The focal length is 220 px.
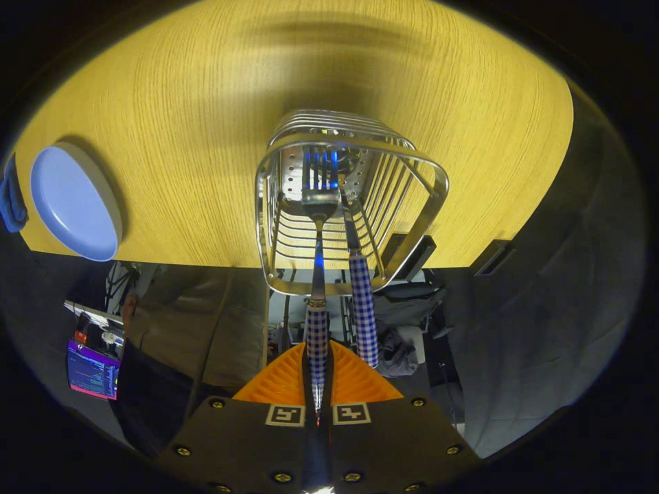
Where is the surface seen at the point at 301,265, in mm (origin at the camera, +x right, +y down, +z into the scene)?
(-36, 27, 288)

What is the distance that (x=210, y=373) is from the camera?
0.923ft

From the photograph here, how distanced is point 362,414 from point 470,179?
0.25 m

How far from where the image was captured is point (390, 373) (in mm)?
844

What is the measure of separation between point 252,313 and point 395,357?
0.75 m

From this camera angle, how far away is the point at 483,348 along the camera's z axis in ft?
2.26

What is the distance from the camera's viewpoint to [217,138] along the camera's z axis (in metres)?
0.15

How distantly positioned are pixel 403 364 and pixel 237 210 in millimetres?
991

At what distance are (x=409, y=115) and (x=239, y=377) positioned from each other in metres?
0.47

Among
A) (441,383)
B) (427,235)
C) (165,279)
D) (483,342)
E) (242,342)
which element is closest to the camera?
(427,235)

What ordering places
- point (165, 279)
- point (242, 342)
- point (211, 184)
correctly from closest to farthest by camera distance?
1. point (211, 184)
2. point (242, 342)
3. point (165, 279)

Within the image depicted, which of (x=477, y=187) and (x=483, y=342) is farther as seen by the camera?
(x=483, y=342)

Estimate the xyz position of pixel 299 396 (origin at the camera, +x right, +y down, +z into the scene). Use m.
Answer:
(-0.012, 0.073, 0.075)

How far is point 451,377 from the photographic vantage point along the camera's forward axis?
2.660ft

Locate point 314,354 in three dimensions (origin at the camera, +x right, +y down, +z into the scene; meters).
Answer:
(-0.008, 0.067, 0.110)

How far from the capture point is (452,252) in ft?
0.99

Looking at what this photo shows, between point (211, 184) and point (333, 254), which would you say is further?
point (333, 254)

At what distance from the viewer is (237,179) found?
188mm

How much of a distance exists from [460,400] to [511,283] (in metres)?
0.75

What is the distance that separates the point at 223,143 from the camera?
15.7cm

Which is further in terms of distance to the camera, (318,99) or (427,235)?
(427,235)

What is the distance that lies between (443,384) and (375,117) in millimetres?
1247

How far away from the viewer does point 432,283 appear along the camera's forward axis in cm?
108.2
